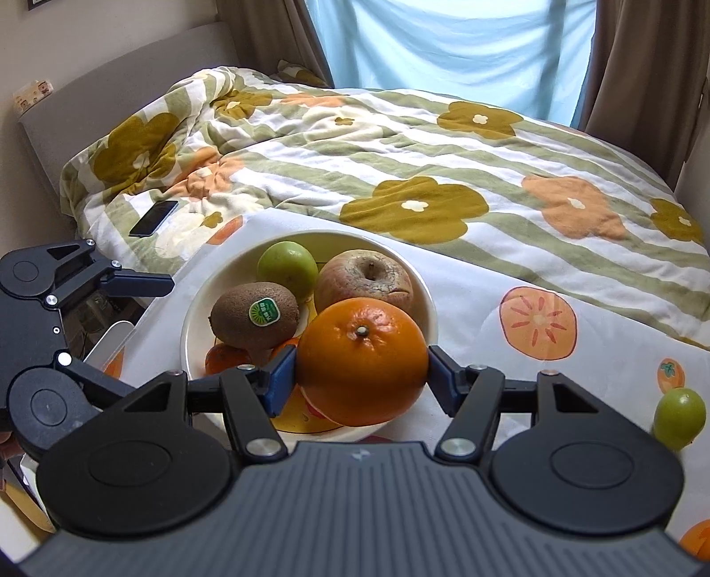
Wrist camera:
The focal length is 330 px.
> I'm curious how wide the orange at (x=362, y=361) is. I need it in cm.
5.1 cm
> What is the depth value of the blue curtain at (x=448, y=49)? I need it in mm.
1154 mm
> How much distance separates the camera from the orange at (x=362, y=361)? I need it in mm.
115 mm
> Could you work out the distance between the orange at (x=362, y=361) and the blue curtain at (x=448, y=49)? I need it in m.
1.497 m
